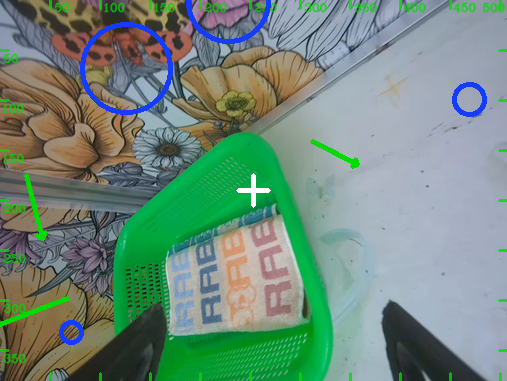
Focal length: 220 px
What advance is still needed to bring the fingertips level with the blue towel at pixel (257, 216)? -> 21.2 cm
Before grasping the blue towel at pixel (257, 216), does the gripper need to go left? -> Yes
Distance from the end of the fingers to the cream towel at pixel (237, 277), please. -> 23.9 cm
